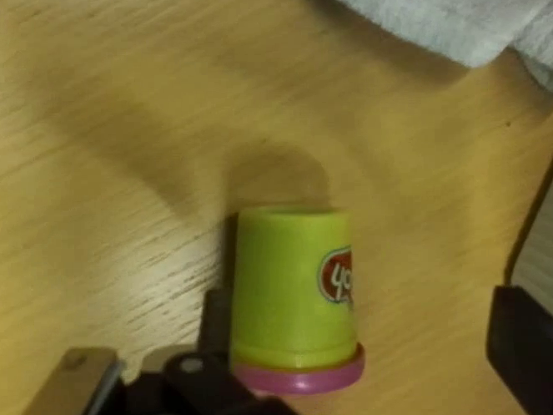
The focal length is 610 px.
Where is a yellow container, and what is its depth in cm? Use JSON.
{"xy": [293, 290], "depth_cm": 18.4}
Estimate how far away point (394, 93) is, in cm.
21.8
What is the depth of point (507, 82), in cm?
22.4
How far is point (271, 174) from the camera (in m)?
0.218
